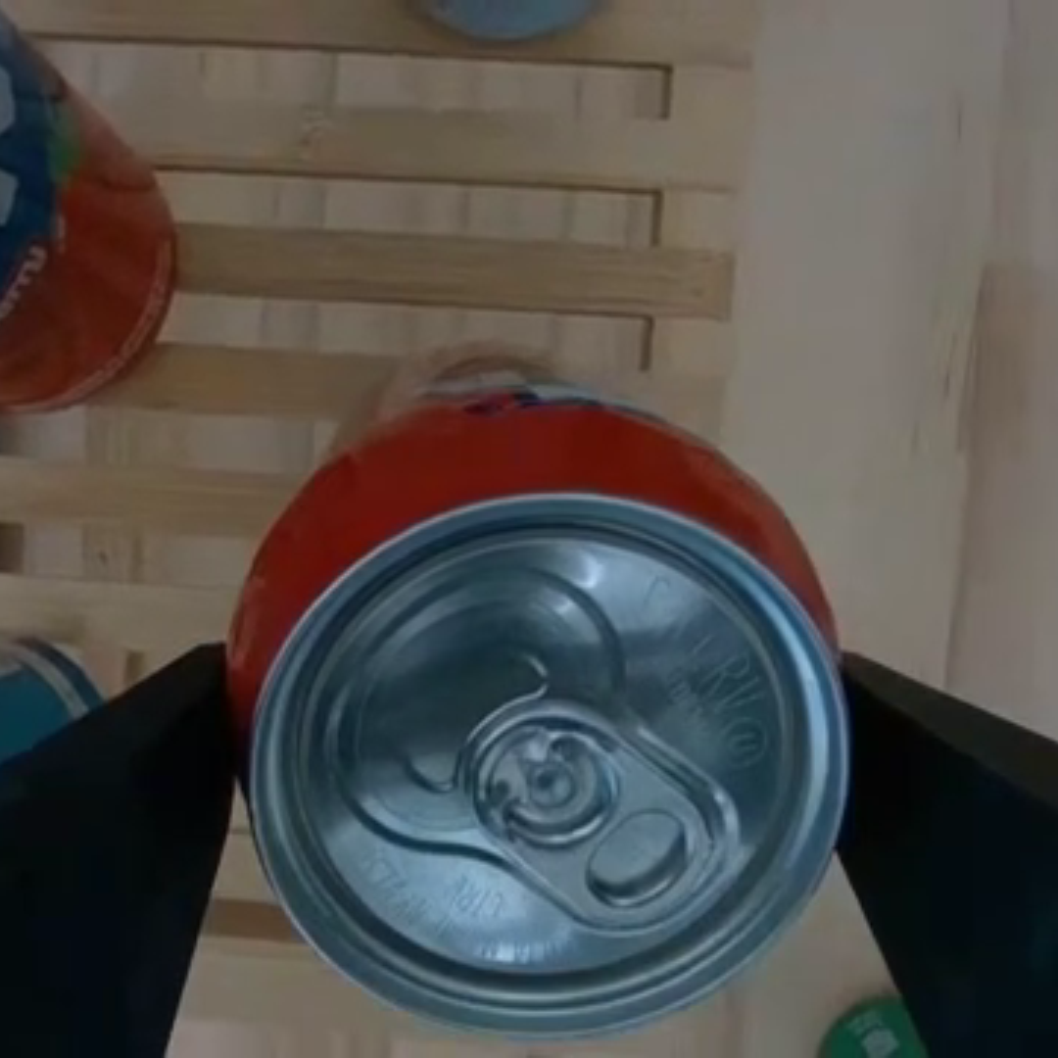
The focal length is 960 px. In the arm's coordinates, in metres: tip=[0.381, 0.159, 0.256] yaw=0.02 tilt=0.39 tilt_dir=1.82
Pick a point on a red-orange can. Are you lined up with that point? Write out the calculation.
Red-orange can: pixel (536, 686)
Where the gripper would land: (549, 705)
Error right in the image ≈ -0.001 m
Error up in the image ≈ 0.004 m
Image right, in the arm's axes = (cos(yaw), sin(yaw)) = (cos(0.02), sin(0.02)) = (1.000, 0.020)
Image up, in the arm's axes = (-sin(yaw), cos(yaw)) = (-0.020, 1.000)
Move = error right × image right + error up × image up = -0.001 × (1.000, 0.020) + 0.004 × (-0.020, 1.000) = (-0.001, 0.004) m
Target = tip + move = (0.381, 0.159) + (-0.001, 0.004) = (0.380, 0.163) m
Length of the move = √((-0.001)² + 0.004²) = 0.004 m
Lined up (within 0.02 m)? 0.004 < 0.02, so yes
